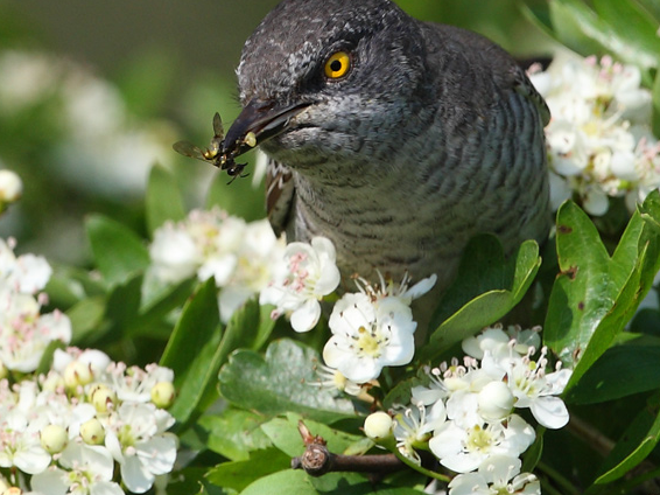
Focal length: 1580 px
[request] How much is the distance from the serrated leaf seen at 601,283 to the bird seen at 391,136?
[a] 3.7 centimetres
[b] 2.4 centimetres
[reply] a
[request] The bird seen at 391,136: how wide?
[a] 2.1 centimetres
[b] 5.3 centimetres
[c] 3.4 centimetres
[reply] b
